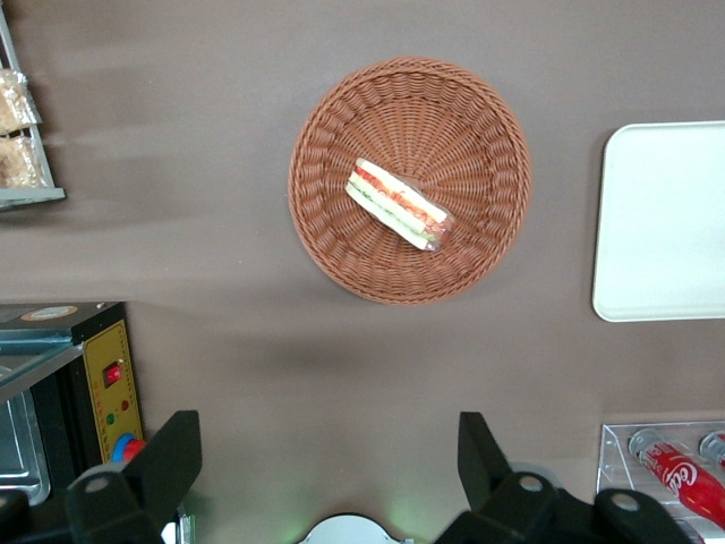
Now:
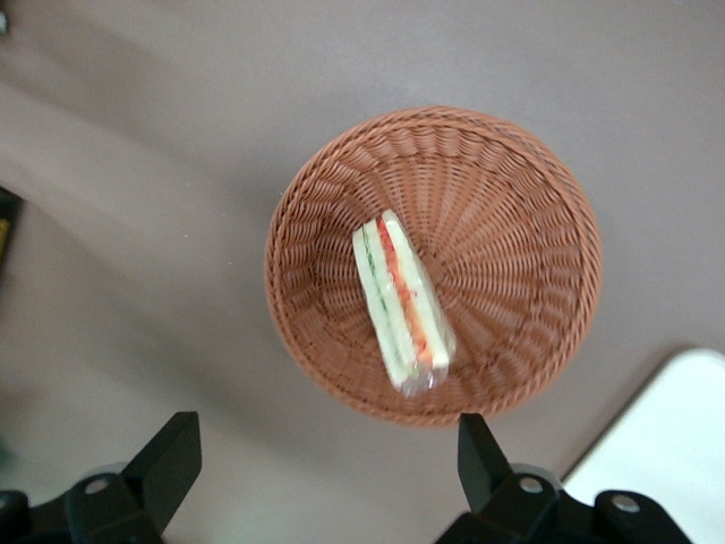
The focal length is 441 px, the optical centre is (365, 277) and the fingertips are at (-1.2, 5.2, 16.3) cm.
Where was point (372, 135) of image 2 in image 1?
[320, 116]
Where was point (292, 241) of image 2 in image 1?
[310, 216]
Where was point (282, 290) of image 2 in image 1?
[322, 250]
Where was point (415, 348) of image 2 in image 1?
[421, 220]
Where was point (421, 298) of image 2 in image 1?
[409, 192]
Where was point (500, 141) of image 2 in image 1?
[397, 71]
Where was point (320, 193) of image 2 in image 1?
[309, 175]
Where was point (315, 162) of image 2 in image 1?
[296, 154]
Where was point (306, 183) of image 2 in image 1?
[297, 170]
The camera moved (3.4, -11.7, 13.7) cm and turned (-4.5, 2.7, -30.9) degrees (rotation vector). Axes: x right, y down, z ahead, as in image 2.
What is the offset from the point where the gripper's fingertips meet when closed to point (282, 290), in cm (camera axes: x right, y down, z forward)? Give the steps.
Match in image 1: (322, 250)
Lens distortion: small
With the camera's turn undone = (322, 250) rotated by (4.5, -2.7, 30.9) degrees = (331, 192)
Disparity in y = 192 - 290 = -98 px
Pixels from centre = 192 - 277 = -85 px
Depth = (focal length * move down - pixels from centre * move ahead) / disparity = (441 * (-11.7) - (-85) * 13.7) / (-98) = (-5159.7 - (-1164.5)) / (-98) = -3995.2 / (-98) = 40.8 cm
Right of the camera = (x - centre x) * depth / focal length = (282 - 365) * 40.8 / 441 = -7.7 cm
Down from the camera = (y - centre y) * depth / focal length = (290 - 277) * 40.8 / 441 = 1.2 cm
From the fingertips = (right, down, depth) - fingertips = (-7.7, 1.2, 40.8) - (-1.2, 5.2, 16.3) = (-6.5, -4.0, 24.5) cm
Between the fingers? no
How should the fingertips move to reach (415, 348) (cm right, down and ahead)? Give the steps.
Match in image 1: (421, 220)
Lens distortion: small
With the camera's turn undone = (421, 220) rotated by (4.5, -2.7, 30.9) degrees = (432, 218)
Disparity in y = 218 - 348 = -130 px
Pixels from centre = 218 - 277 = -59 px
Depth = (focal length * move down - pixels from centre * move ahead) / disparity = (441 * (-11.7) - (-59) * 13.7) / (-130) = (-5159.7 - (-808.3)) / (-130) = -4351.4 / (-130) = 33.5 cm
Right of the camera = (x - centre x) * depth / focal length = (415 - 365) * 33.5 / 441 = 3.8 cm
Down from the camera = (y - centre y) * depth / focal length = (348 - 277) * 33.5 / 441 = 5.4 cm
From the fingertips = (right, down, depth) - fingertips = (3.8, 5.4, 33.5) - (-1.2, 5.2, 16.3) = (5.0, 0.2, 17.2) cm
Between the fingers? no
